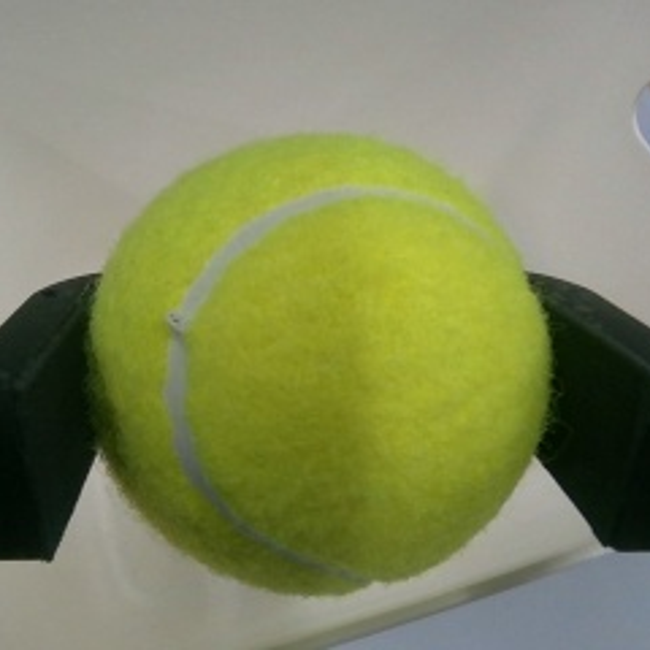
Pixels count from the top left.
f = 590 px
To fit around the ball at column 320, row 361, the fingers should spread 0.063 metres.
